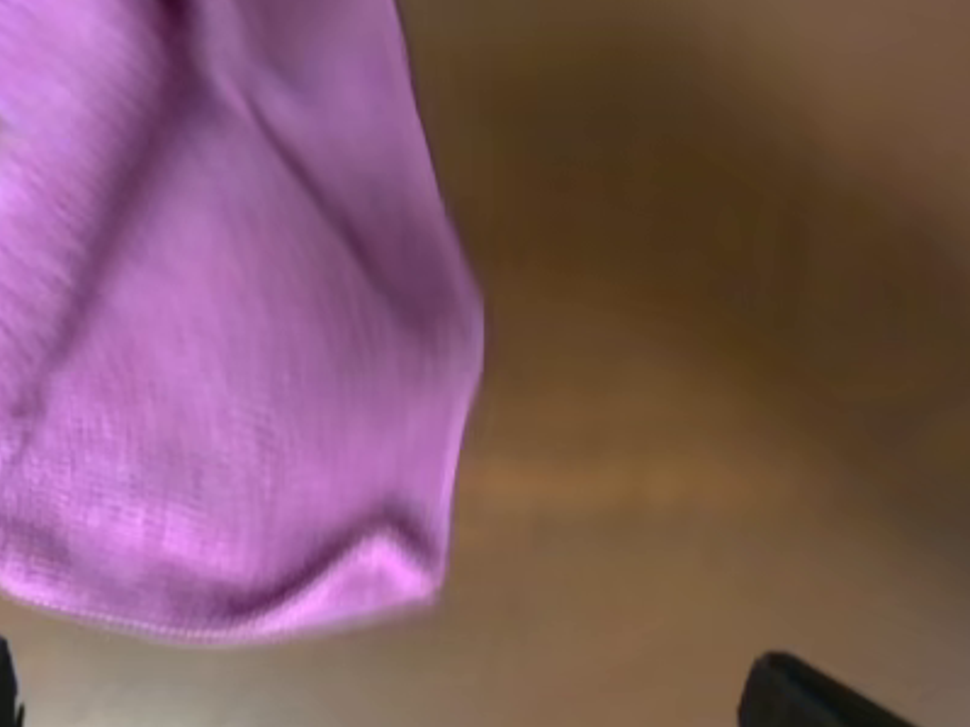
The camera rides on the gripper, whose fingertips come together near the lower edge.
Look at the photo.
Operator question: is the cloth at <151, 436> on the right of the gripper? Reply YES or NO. NO
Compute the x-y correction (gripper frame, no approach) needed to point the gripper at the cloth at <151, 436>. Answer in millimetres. left: 69 millimetres, down: 34 millimetres
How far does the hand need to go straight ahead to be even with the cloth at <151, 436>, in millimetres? 144 millimetres
